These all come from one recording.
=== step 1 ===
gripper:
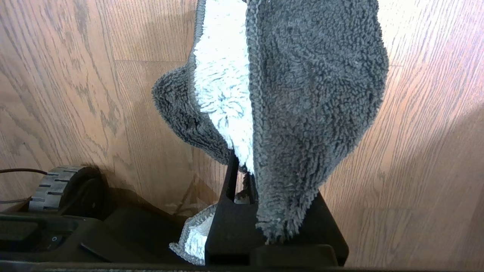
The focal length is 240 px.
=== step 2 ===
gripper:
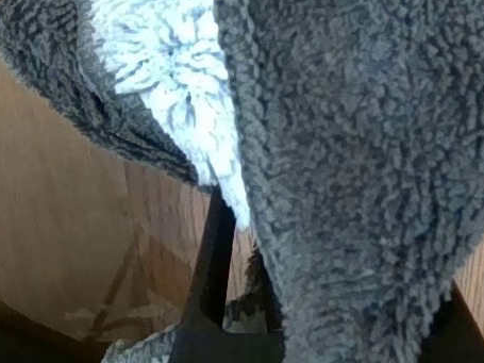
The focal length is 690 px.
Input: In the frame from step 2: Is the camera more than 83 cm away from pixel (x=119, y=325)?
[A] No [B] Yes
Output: [A]
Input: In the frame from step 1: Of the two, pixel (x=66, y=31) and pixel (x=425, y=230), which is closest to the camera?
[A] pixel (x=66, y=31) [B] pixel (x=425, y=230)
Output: [A]
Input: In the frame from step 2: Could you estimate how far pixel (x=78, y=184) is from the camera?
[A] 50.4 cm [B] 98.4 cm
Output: [A]
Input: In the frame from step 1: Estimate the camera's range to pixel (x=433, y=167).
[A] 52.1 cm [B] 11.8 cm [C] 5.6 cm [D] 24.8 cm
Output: [A]
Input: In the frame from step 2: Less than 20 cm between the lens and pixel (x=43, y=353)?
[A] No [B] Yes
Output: [A]
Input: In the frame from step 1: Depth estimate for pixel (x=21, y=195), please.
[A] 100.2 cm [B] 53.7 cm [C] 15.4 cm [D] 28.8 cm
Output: [B]
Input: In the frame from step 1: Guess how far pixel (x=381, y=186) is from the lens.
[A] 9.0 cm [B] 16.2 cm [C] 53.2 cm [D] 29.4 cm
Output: [C]
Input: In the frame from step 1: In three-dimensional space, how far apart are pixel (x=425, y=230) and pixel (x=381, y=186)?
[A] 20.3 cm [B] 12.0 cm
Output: [A]
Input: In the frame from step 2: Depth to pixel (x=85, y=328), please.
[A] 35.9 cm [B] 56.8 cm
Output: [B]
